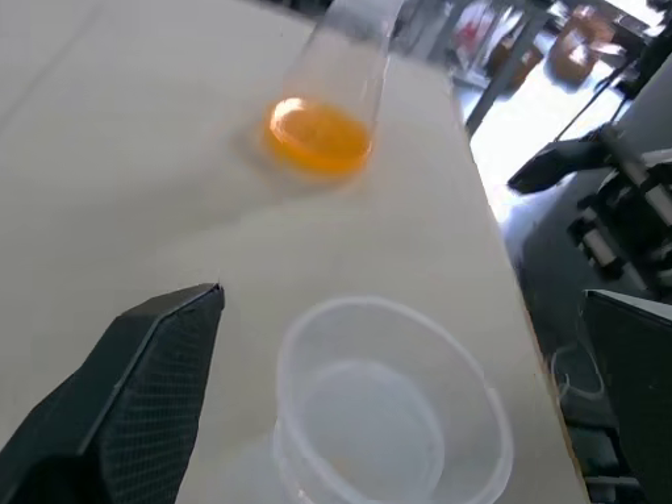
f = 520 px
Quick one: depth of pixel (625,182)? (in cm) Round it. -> 28 cm.
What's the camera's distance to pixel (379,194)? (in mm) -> 398 mm.
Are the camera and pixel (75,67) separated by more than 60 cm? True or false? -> False.
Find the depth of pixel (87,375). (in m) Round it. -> 0.07 m.
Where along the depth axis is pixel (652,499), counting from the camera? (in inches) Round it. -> 3 in.
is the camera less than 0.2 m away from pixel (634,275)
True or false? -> False.
